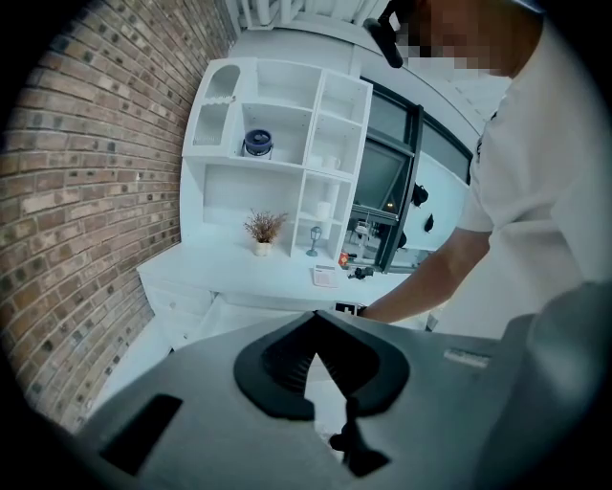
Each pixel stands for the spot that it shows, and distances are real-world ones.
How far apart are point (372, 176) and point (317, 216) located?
1.059 meters

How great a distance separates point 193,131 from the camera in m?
0.546

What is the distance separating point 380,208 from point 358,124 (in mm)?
1111

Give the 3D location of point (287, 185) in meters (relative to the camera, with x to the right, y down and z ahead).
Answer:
(-0.148, -0.400, 0.954)

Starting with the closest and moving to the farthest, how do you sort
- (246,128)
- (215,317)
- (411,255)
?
(215,317) → (246,128) → (411,255)

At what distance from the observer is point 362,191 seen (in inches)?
58.25

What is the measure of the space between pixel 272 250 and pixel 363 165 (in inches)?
50.76

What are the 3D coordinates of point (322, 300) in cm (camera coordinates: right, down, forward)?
(5.6, 22.9, 55.1)

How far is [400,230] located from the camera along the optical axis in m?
1.550

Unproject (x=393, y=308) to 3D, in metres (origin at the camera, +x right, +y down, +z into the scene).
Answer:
(0.201, 0.156, 0.296)

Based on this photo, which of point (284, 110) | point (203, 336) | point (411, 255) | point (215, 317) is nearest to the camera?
point (203, 336)

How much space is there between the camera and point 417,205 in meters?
1.556

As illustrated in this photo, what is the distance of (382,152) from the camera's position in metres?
1.321

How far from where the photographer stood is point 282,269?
2.329ft

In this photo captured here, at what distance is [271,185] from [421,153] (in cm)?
186.8

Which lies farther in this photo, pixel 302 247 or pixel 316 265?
pixel 302 247

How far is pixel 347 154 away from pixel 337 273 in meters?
0.743

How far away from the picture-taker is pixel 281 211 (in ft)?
3.300

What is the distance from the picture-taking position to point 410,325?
52.54 inches

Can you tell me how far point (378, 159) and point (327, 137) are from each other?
2.739 ft

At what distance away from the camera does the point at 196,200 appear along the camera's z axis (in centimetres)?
81.9

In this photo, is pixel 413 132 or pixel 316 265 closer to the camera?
pixel 316 265

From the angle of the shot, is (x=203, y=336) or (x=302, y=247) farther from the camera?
(x=302, y=247)
